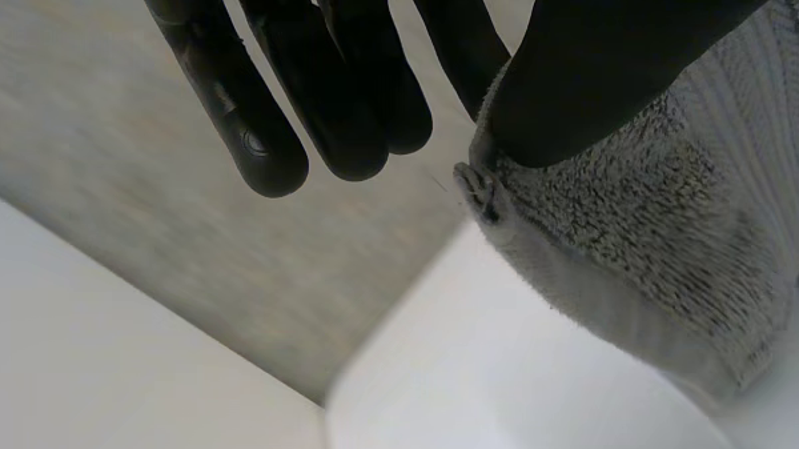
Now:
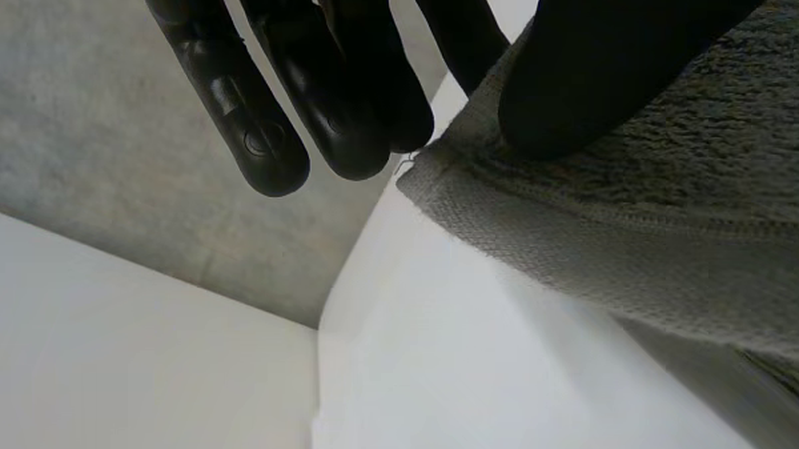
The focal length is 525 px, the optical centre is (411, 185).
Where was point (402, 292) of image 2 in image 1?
[415, 389]
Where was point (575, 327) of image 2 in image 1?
[538, 428]
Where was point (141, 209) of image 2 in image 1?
[212, 288]
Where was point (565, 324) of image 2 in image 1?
[532, 426]
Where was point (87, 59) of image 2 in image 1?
[208, 175]
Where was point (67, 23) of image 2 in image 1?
[203, 148]
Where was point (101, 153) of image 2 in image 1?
[196, 242]
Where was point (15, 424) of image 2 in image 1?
[146, 439]
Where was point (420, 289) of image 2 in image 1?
[431, 390]
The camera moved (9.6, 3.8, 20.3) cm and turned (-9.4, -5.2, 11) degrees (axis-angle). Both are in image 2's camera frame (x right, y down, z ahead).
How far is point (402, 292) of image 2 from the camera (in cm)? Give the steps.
In image 1: (415, 389)
Lens distortion: small
Without the rotation = (415, 389) rotated by (9.4, 5.2, -11) degrees = (491, 288)
Shift in x = 491 − 402 = 89 px
Pixels from centre = 491 − 411 = 80 px
Depth = (focal length × move right − pixels from centre × move ahead) / shift = (525 × 9.6 − 80 × 20.3) / 89 = (5040 − 1624) / 89 = 3416 / 89 = 38.4 cm
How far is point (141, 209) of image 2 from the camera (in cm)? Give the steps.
In image 1: (212, 288)
Lens distortion: small
Without the rotation = (212, 288) rotated by (9.4, 5.2, -11) degrees = (282, 229)
Shift in x = 282 − 141 = 141 px
Pixels from centre = 282 − 411 = -129 px
Depth = (focal length × move right − pixels from centre × move ahead) / shift = (525 × 9.6 − (-129) × 20.3) / 141 = (5040 − (-2618.7)) / 141 = 7658.7 / 141 = 54.3 cm
